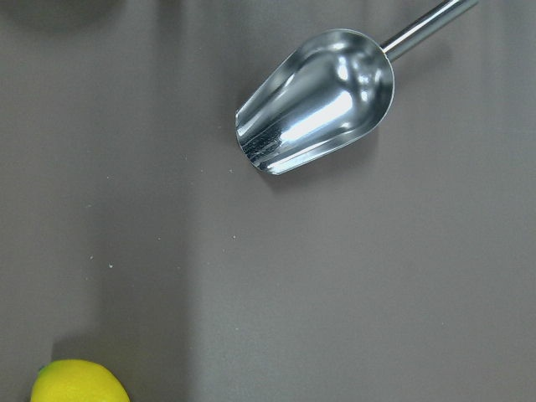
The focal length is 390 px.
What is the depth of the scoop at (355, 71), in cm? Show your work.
True size ≈ 8.8 cm
Edges: (323, 33), (388, 110)
Apparent size = √((388 - 323)² + (110 - 33)²) = 101 px
Depth = focal length · true size / apparent size = 390 · 8.8 / 101 = 34.0 cm
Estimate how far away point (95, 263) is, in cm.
36.2
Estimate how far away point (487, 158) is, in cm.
38.0
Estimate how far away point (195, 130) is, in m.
0.367
